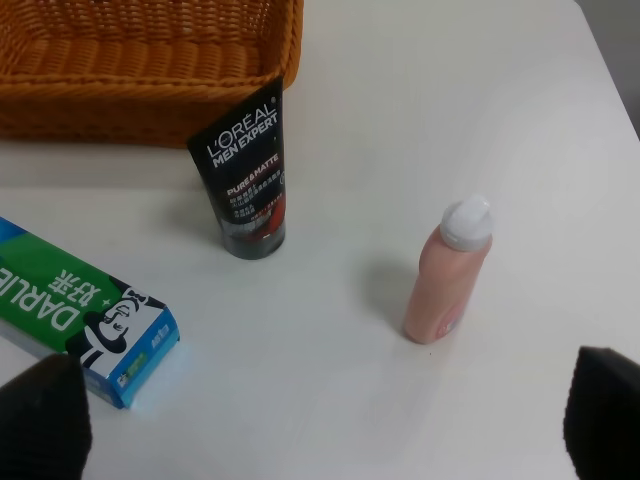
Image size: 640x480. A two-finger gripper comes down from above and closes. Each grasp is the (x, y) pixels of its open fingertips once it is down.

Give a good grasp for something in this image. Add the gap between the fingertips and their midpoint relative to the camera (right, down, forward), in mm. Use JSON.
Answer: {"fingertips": [[193, 187], [294, 111]], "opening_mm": 89, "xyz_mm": [-45, -61, 378]}

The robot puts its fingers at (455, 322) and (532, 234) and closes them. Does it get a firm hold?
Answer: No

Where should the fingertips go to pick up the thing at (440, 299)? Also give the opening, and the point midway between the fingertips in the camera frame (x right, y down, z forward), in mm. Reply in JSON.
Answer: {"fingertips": [[420, 223], [484, 282]], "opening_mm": 52, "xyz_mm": [77, 5, 350]}

